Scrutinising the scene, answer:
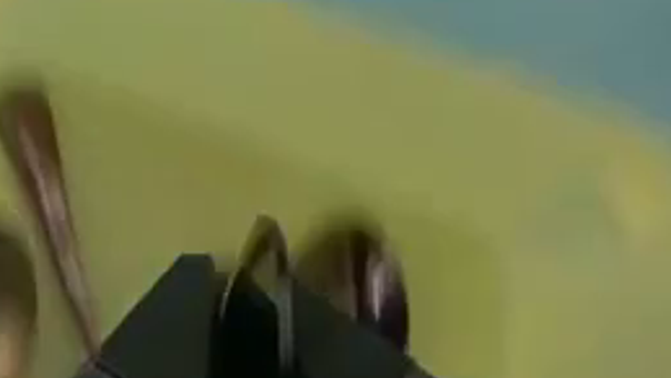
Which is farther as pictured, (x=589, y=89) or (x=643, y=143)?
(x=589, y=89)

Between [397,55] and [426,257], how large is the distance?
0.08 meters

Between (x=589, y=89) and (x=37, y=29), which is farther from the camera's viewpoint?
(x=589, y=89)

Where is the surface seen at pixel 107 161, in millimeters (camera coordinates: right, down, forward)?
(-66, -8, 239)

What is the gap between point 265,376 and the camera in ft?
0.28

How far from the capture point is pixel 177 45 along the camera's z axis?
0.22 meters

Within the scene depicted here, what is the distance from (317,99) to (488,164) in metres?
0.05

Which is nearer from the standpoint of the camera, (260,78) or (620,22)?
(260,78)

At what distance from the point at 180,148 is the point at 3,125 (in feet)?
0.17

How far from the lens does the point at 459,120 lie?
229 millimetres

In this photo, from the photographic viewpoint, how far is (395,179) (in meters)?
0.26

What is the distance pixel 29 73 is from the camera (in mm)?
233

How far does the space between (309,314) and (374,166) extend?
17.0 cm

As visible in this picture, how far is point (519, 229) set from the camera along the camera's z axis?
0.27m

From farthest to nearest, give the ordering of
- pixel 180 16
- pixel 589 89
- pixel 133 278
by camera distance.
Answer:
pixel 589 89, pixel 133 278, pixel 180 16

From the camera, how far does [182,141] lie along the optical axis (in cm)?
24.9

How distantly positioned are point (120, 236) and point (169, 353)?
0.16m

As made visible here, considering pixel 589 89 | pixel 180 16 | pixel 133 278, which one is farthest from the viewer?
pixel 589 89

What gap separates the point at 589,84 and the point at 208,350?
25.9 cm

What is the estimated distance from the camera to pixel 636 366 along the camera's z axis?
0.720ft

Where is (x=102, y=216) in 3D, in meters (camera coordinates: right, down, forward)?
(-0.066, 0.008, 0.233)

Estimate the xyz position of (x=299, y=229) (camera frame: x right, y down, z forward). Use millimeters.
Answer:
(-12, 12, 254)

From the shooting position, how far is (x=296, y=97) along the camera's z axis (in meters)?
0.23
